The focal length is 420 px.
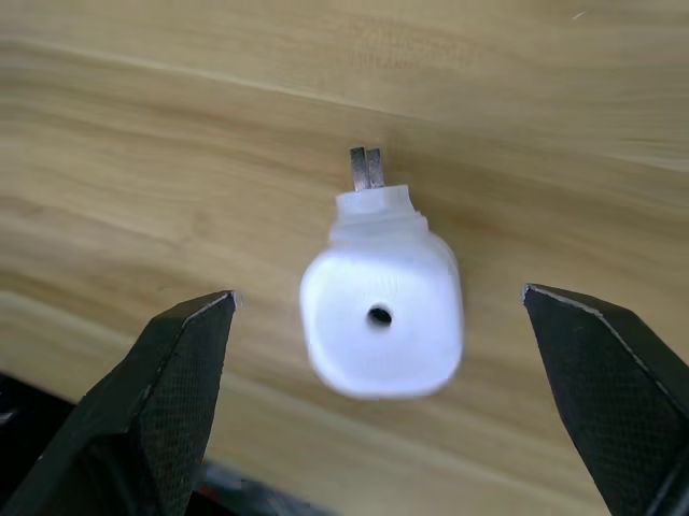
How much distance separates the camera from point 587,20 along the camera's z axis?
13.7 cm

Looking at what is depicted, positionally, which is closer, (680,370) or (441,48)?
(680,370)

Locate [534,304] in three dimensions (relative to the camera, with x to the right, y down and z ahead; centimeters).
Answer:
(4.5, 1.0, 9.9)

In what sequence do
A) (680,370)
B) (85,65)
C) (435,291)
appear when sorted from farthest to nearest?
(85,65) > (435,291) > (680,370)

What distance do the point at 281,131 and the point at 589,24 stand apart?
11.6 cm

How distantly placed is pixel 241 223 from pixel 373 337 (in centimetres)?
8.8

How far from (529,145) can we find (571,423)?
10.2 cm

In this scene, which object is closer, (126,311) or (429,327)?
(429,327)

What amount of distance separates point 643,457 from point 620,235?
105 millimetres

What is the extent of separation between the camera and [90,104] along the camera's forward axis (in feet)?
0.627

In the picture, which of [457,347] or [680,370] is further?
[457,347]

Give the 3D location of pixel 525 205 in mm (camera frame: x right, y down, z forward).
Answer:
(66, -21, 152)

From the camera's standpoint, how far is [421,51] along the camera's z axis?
5.99 inches

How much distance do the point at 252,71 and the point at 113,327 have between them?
146 mm

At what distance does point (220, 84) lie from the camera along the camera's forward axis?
0.570 ft

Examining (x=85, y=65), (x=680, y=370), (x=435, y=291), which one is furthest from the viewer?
(x=85, y=65)

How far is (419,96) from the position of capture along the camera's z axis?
0.156 meters

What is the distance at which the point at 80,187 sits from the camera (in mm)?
202

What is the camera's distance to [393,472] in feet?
0.651

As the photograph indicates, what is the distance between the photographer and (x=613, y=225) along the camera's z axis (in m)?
0.147

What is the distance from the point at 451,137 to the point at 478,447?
13.1 centimetres

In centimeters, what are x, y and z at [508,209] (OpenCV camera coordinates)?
(6.0, -2.0, 15.4)

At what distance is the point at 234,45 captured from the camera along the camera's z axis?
169 mm
